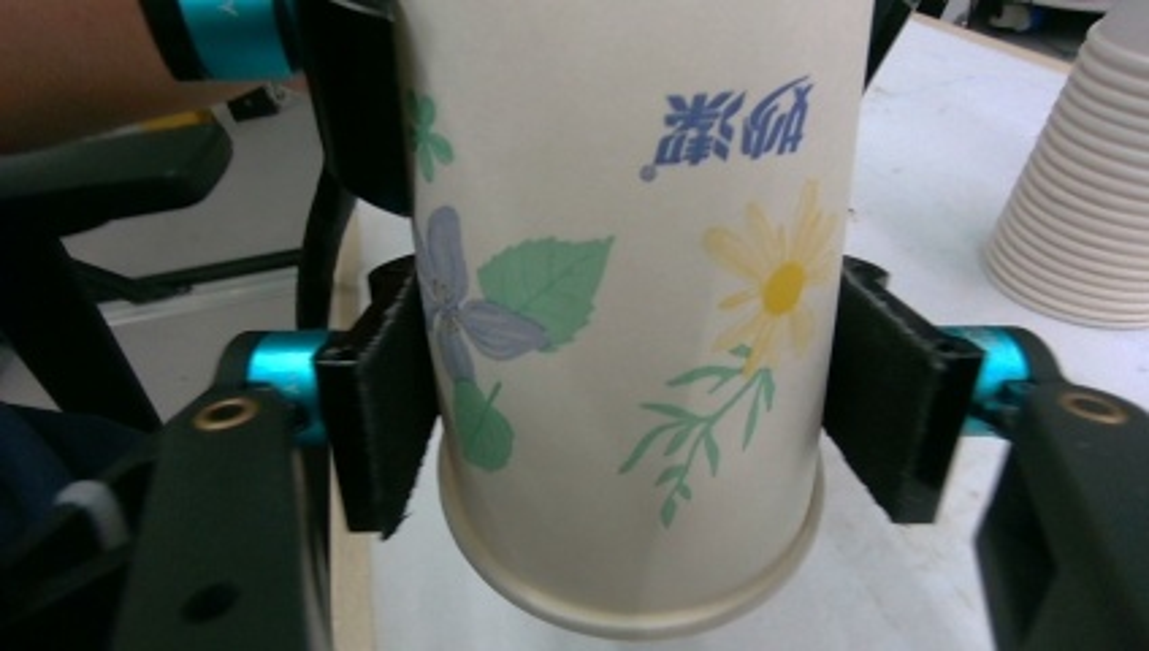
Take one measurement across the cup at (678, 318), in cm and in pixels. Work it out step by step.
Physical size ≈ 5.7 cm
Edge pixels: (426, 318), (833, 318)
Apparent size = 833 − 426 = 407 px
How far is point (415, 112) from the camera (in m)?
0.069
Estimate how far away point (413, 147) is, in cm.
7.3
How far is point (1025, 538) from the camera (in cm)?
6.8
